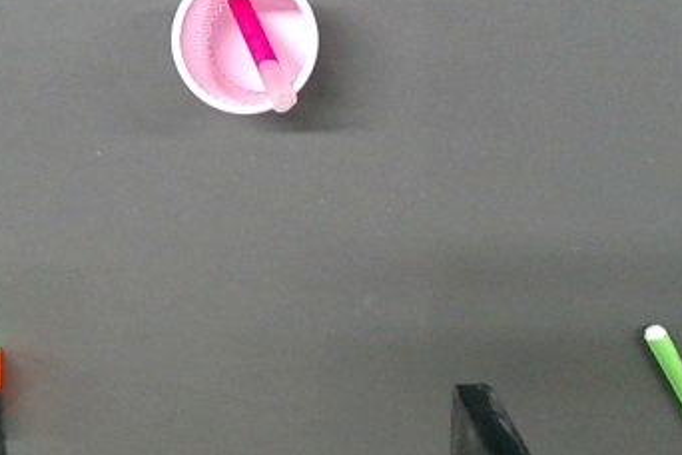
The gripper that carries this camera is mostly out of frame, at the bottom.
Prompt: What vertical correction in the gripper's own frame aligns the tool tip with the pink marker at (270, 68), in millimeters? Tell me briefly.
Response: It's 82 mm up.

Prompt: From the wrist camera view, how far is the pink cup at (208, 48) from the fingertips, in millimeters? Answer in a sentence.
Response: From the fingertips, the distance to the pink cup at (208, 48) comes to 406 mm.

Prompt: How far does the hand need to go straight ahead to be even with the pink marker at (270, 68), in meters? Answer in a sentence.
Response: Along the tool axis, the pink marker at (270, 68) sits beyond the tool tip by 0.321 m.

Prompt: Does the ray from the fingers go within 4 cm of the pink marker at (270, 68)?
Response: No.

